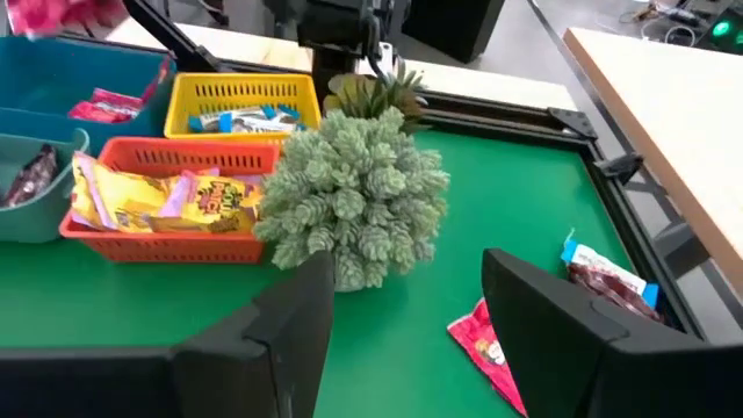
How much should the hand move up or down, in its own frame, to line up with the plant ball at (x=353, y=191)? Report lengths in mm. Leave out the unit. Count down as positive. 22
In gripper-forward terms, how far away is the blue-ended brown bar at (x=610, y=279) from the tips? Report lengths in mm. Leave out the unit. 216
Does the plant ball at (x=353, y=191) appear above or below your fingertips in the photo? above
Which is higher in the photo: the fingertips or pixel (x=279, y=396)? the fingertips
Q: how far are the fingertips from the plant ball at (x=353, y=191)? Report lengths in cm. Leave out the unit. 14.4
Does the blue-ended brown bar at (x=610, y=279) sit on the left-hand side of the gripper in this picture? no
